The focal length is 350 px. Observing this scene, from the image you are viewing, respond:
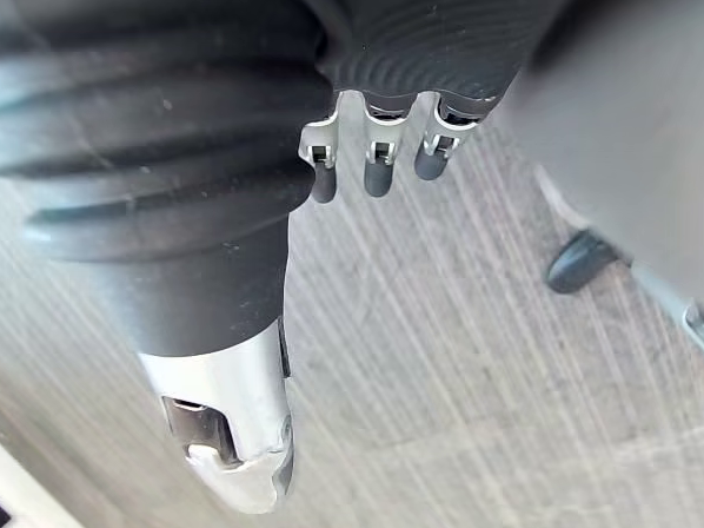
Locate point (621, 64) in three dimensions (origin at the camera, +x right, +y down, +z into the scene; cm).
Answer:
(6.5, -4.8, 8.8)

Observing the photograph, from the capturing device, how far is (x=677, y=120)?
0.269 feet

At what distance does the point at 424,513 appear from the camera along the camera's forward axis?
2.866 feet

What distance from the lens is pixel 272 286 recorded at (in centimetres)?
6.5

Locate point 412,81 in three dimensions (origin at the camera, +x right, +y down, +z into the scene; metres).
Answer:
(0.015, -0.045, 0.091)

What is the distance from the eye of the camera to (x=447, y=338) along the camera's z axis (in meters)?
0.676

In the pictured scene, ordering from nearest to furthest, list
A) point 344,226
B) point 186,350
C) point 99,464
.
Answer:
point 186,350
point 344,226
point 99,464

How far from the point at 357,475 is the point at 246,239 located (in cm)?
97.3

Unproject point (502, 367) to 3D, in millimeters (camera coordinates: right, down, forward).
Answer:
(282, 196, 676)

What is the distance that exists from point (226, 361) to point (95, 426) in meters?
1.302

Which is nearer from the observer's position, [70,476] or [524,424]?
[524,424]

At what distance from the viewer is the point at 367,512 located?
91.6 centimetres

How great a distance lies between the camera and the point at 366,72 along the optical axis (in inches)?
3.27

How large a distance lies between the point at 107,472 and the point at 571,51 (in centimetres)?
150.2

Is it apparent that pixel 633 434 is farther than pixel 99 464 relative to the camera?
No

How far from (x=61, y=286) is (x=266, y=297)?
1041 millimetres

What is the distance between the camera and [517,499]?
79.3 cm

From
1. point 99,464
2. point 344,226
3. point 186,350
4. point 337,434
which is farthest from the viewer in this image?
point 99,464

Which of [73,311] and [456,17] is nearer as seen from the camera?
[456,17]

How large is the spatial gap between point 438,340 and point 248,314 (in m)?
0.660

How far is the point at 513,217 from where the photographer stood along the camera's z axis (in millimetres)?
566

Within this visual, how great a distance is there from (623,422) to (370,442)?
0.503 m

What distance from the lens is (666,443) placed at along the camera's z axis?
663 mm
